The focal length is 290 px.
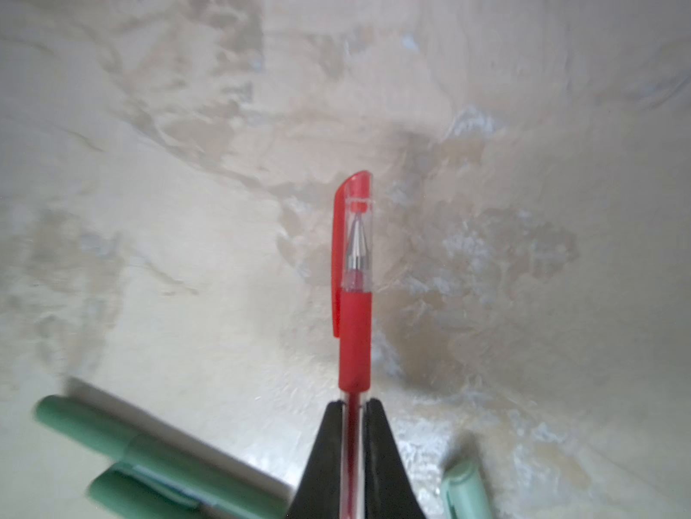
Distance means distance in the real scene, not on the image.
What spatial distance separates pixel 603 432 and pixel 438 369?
6.3 cm

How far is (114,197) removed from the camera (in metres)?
0.165

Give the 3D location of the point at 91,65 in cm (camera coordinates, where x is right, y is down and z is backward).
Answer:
(-14.9, -10.6, -17.4)

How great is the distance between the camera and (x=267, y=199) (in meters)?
0.144

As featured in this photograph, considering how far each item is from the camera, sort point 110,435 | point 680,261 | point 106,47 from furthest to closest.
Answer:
point 106,47 > point 110,435 > point 680,261

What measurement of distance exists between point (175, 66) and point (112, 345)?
14.5 cm

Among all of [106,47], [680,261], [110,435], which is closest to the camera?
[680,261]

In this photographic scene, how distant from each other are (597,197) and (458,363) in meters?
0.083

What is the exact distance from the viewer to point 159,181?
15.9 centimetres

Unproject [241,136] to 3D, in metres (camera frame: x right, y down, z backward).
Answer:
(-0.053, -0.058, -0.149)

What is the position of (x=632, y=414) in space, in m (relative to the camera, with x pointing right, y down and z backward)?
(0.108, 0.054, -0.107)

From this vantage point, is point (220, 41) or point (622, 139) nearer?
point (622, 139)

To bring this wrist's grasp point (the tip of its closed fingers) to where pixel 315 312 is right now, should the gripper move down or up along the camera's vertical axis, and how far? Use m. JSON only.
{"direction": "up", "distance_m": 0.027}

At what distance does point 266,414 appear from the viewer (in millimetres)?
138

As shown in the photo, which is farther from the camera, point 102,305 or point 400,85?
point 102,305

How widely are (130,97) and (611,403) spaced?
0.874 feet

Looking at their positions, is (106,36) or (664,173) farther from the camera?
(106,36)

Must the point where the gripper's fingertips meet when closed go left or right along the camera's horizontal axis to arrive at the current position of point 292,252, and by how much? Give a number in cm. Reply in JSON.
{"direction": "left", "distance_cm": 2.7}

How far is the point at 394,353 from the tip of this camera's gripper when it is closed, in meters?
0.039

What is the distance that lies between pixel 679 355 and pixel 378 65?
0.163 m

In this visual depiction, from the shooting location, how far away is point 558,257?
115mm

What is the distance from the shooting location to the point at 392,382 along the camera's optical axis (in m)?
0.127

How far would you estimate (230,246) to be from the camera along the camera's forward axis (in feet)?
0.484

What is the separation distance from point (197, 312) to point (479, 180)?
14.6 cm

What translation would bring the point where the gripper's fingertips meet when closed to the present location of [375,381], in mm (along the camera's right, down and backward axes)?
(12, 1, -33)

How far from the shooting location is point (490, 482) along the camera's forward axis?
11.6 centimetres

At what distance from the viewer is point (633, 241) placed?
11.0cm
